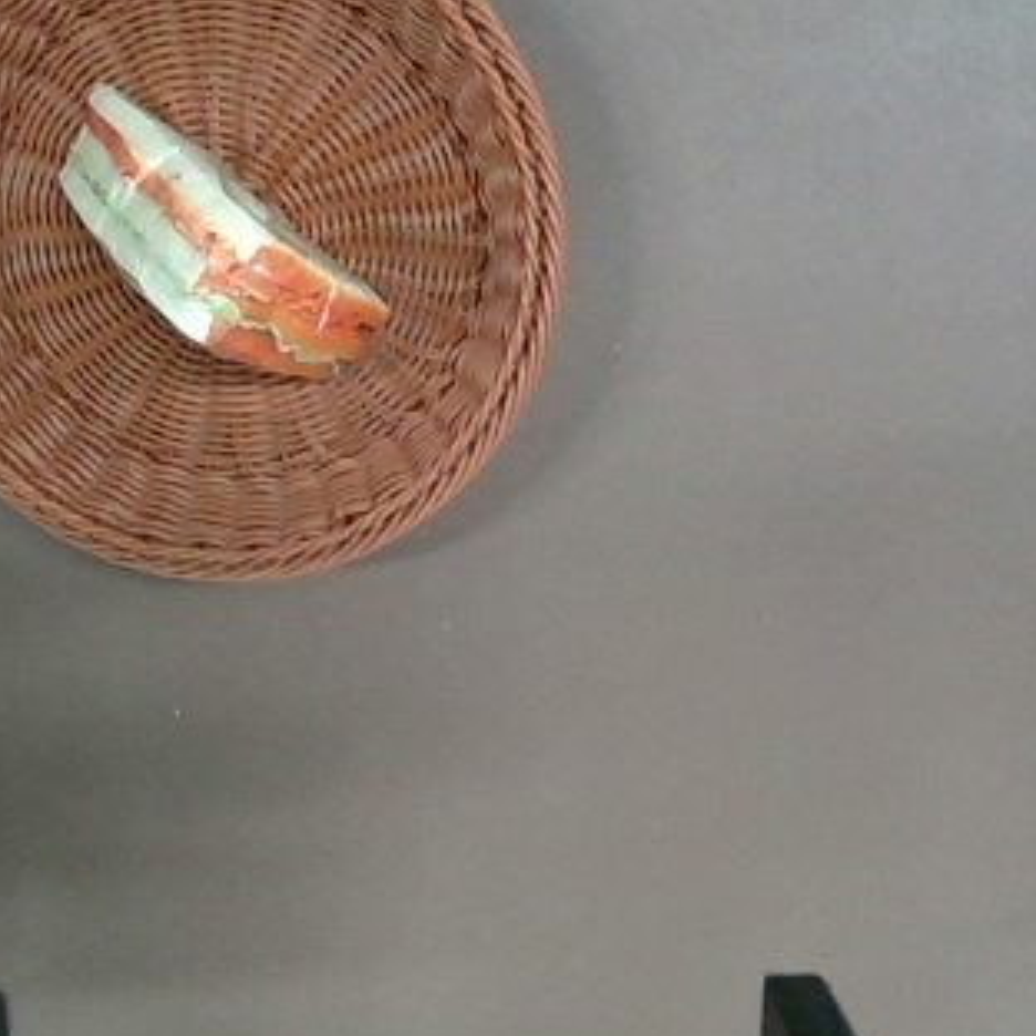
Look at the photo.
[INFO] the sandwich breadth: 6cm.
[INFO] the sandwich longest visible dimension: 15cm.
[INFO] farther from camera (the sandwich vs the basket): The basket.
